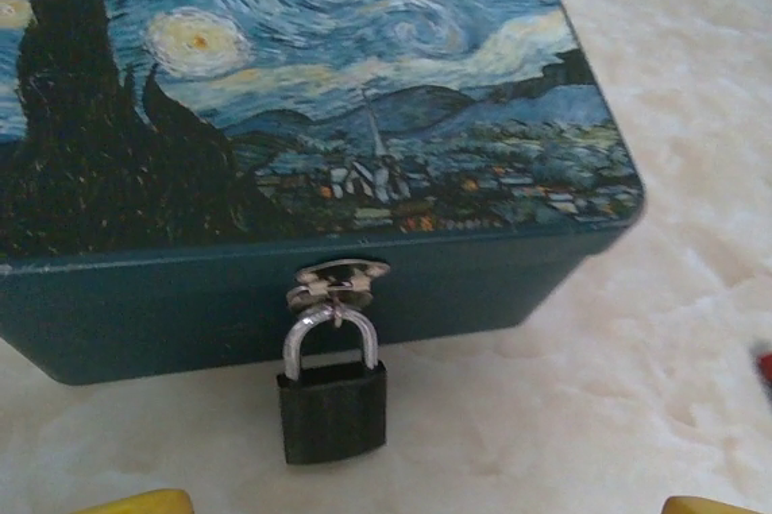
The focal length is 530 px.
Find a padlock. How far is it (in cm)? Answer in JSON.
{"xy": [334, 404], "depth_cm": 15.1}
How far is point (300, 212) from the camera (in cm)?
11.6
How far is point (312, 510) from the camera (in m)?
0.163
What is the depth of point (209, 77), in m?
0.126
